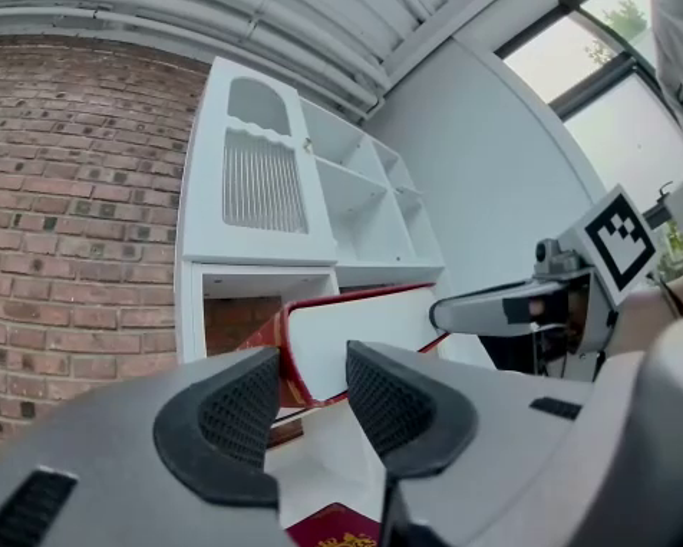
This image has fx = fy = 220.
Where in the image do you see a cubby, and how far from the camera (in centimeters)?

column 237, row 315, 57.8 cm

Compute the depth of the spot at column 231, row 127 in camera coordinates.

36.2 cm

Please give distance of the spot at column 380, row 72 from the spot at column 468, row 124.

77.0 cm

